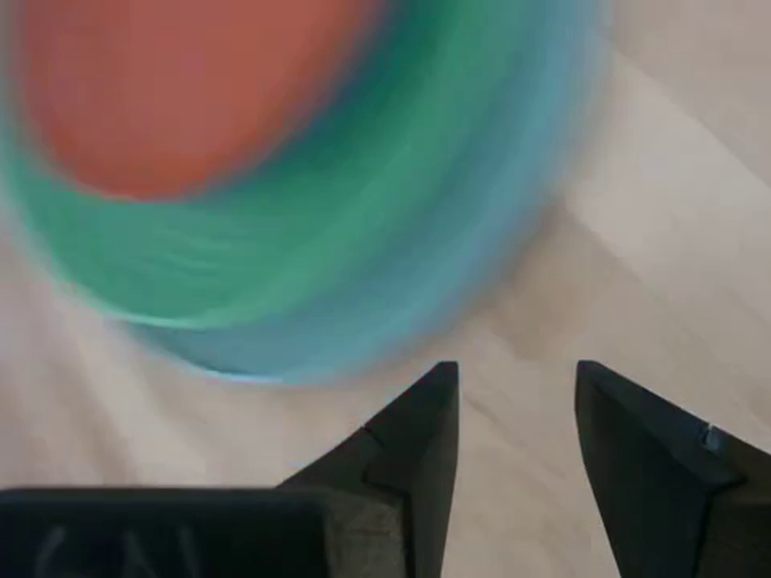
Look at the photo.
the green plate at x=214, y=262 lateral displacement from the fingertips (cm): left: 11.0
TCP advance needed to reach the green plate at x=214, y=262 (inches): 4.0
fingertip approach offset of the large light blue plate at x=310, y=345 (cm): 7.7
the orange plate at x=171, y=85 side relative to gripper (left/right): left
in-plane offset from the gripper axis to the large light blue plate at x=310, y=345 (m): left: 0.068, down: 0.030
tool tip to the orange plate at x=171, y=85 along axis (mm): 108
